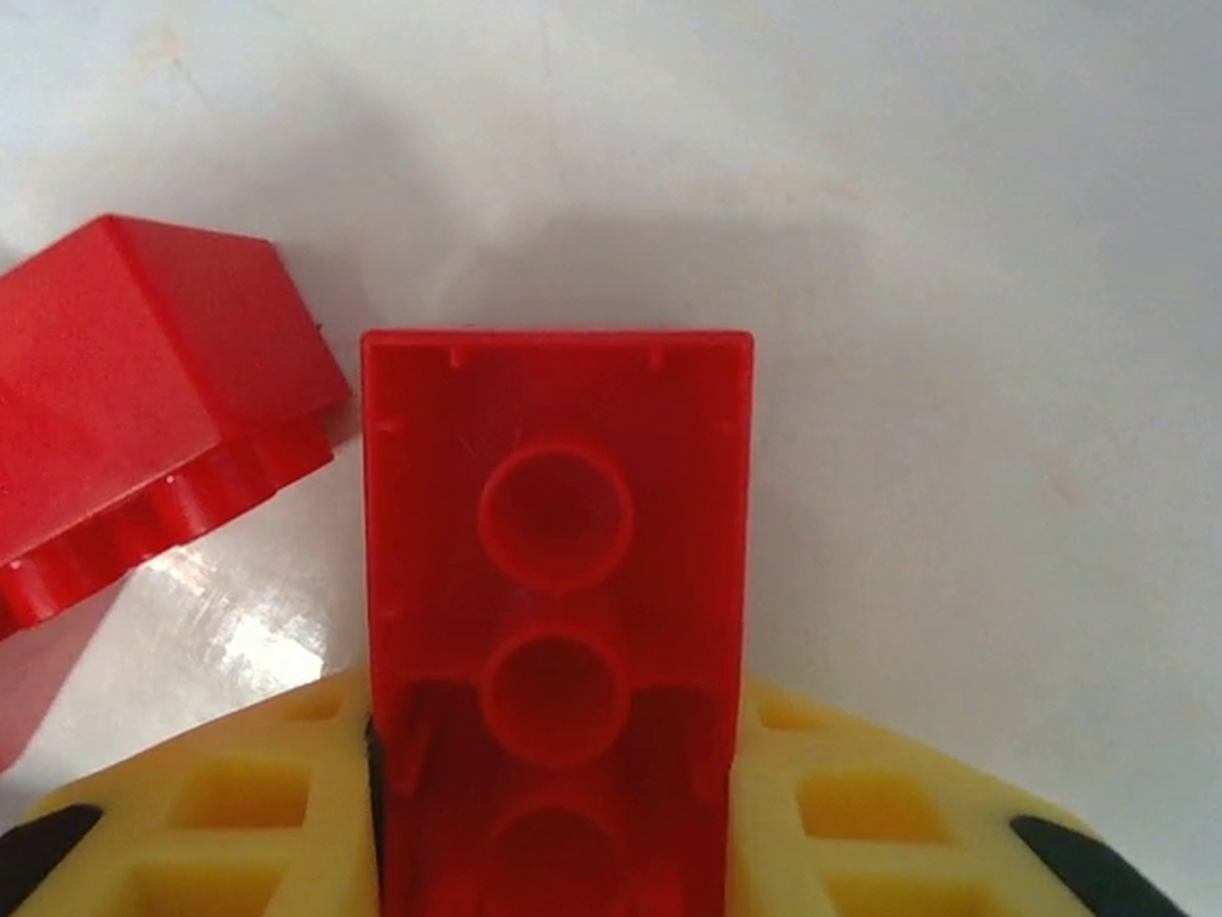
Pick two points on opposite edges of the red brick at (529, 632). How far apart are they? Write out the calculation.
Real size: about 3.1 cm
Edge pixels: (373, 632), (740, 632)
Size in the image = 740 - 373 = 367 px
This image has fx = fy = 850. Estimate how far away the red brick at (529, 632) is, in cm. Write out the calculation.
Distance = focal length * real size / size in the image = 850 * 3.1 / 367 = 7.2 cm
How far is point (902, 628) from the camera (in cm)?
9.3
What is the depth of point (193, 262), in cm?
7.1
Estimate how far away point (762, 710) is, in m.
0.08
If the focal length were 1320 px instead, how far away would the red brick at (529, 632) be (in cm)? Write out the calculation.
Distance = focal length * real size / size in the image = 1320 * 3.1 / 367 = 11.1 cm
